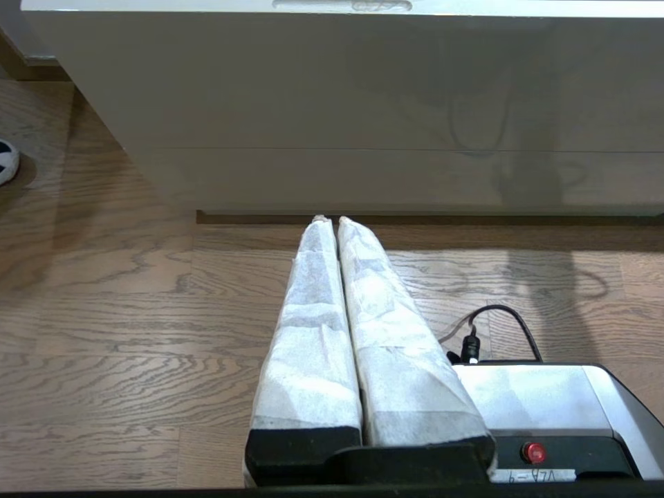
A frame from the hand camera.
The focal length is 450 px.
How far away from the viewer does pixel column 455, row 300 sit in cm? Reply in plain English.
The depth of pixel column 455, row 300 is 96.8 centimeters.

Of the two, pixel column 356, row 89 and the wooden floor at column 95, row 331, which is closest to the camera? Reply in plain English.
Checking pixel column 356, row 89 against the wooden floor at column 95, row 331, the one with less depth is pixel column 356, row 89.

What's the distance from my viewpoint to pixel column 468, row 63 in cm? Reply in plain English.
The image puts pixel column 468, row 63 at a depth of 48.0 centimeters.

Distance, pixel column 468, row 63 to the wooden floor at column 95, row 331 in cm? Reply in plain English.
In the real scene, pixel column 468, row 63 and the wooden floor at column 95, row 331 are separated by 82.3 centimeters, point to point.

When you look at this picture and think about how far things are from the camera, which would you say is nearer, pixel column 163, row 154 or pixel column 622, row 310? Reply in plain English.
Comparing pixel column 163, row 154 with pixel column 622, row 310, the nearer to the camera is pixel column 163, row 154.

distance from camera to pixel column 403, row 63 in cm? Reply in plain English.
The distance from the camera to pixel column 403, row 63 is 47.2 centimeters.

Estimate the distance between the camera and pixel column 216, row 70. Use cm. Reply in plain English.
As far as I can tell, pixel column 216, row 70 is 47.0 centimeters from the camera.

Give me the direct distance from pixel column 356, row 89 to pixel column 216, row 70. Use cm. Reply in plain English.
The actual distance between pixel column 356, row 89 and pixel column 216, row 70 is close to 15.6 centimeters.

